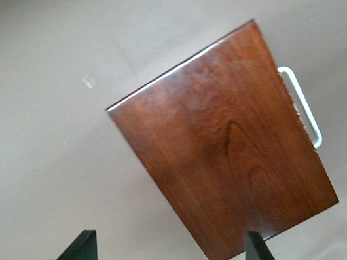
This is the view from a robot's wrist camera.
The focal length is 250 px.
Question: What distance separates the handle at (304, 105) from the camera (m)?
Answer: I'd say 0.471 meters.

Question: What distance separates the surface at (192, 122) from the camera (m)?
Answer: I'd say 0.393 meters.

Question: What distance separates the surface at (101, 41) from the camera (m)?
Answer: I'd say 0.568 meters.

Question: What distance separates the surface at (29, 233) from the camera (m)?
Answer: I'd say 0.677 meters.

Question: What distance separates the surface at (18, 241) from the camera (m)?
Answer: I'd say 0.684 meters.

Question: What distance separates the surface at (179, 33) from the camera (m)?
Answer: I'd say 0.560 meters.

